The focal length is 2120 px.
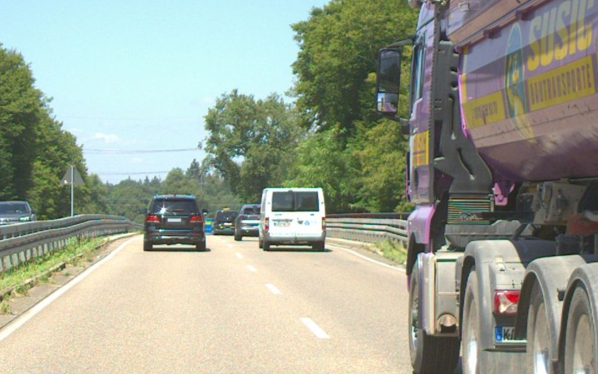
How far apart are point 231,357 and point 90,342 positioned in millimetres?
2595

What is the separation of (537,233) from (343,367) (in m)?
3.32

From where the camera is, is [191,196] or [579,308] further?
[191,196]

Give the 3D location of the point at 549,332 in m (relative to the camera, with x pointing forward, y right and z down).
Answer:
(13.47, 1.57, 0.91)

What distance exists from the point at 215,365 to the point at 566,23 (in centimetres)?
837

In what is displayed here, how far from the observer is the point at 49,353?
20964 millimetres

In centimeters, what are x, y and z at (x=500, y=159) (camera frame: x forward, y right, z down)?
(1696, 160, -22)

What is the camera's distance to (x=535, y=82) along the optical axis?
1358cm

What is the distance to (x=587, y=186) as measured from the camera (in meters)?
14.7

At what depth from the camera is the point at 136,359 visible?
2026 centimetres

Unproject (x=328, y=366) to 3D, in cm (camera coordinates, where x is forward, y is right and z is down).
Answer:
(1966, 27, 166)

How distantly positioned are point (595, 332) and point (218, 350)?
35.3 feet

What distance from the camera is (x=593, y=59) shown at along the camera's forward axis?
11485mm

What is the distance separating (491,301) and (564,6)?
481 centimetres

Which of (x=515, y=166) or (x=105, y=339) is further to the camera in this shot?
(x=105, y=339)

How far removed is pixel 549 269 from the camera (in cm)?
1376

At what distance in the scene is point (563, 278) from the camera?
13654 mm

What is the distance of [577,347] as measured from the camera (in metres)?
11.8

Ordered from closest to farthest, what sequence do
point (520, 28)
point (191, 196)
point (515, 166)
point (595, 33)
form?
point (595, 33) → point (520, 28) → point (515, 166) → point (191, 196)

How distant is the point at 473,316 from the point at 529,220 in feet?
3.26

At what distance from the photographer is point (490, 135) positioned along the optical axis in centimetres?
1697

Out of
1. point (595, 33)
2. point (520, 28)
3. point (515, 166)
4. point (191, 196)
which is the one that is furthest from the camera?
point (191, 196)
